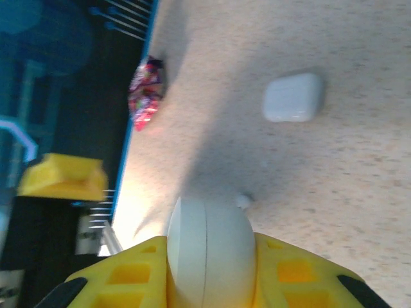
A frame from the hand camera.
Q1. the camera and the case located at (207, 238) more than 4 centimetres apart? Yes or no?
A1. yes

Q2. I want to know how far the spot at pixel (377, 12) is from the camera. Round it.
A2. 20 centimetres

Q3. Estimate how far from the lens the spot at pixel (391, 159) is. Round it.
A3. 18 centimetres

